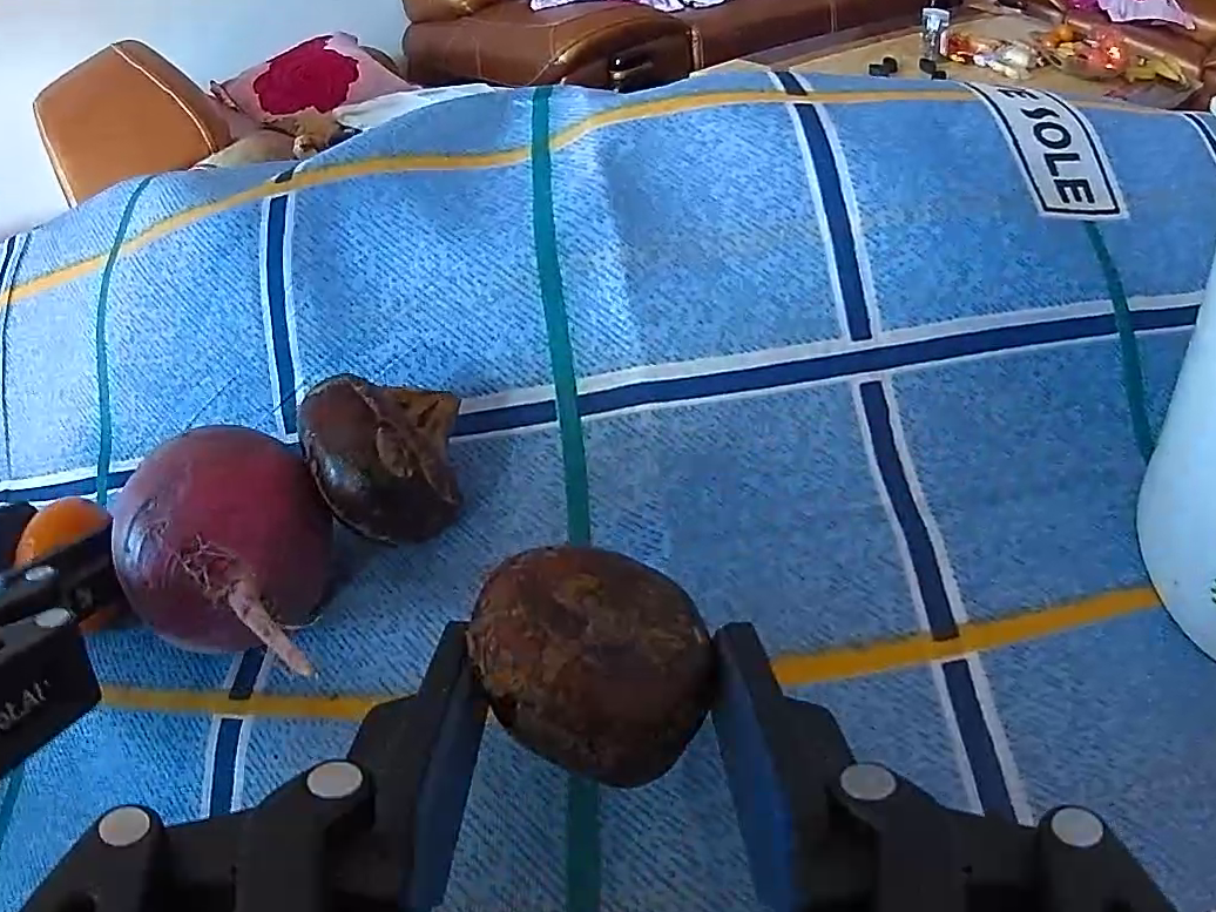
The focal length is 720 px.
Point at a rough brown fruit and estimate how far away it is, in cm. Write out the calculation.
Location: (593, 660)
Opposite edges: (475, 602), (705, 717)
Apparent size = sqrt((705 - 475)**2 + (717 - 602)**2) = 257 px
True size ~ 3.9 cm
Depth = focal length * true size / apparent size = 720 * 3.9 / 257 = 10.9 cm
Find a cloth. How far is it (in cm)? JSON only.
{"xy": [822, 355], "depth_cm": 17.7}
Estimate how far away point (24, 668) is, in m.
0.090
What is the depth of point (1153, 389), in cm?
15.5
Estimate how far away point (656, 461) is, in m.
0.175
